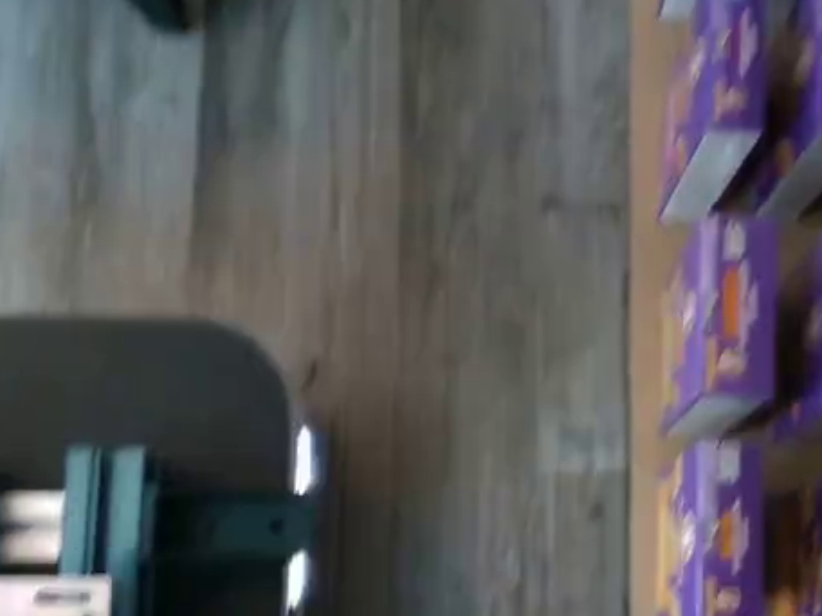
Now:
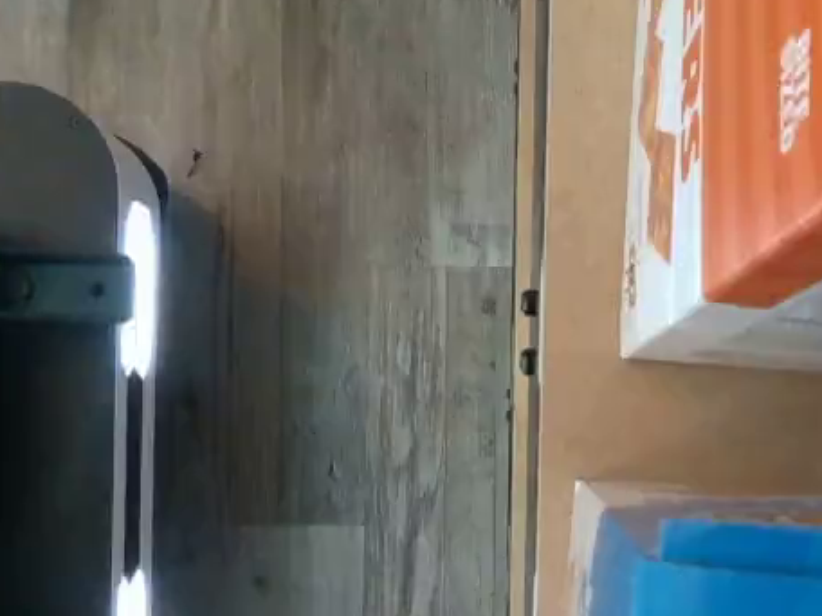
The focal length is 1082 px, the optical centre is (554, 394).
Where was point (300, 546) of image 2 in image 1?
out of view
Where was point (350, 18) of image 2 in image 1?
[462, 237]
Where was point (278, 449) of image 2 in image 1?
out of view
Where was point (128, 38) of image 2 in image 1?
[249, 256]
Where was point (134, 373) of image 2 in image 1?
[292, 606]
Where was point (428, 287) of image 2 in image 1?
[537, 494]
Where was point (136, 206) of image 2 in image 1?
[301, 438]
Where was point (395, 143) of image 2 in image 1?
[505, 353]
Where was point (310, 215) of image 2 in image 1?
[422, 424]
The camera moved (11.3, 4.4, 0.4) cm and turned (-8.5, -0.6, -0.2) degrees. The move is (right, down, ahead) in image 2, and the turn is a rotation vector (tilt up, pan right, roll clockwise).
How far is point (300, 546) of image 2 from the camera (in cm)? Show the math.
Same point in image 1: out of view, so can't triangulate
Depth ≈ 100.9 cm
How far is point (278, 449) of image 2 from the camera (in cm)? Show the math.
Same point in image 1: out of view, so can't triangulate
Depth ≈ 101.2 cm
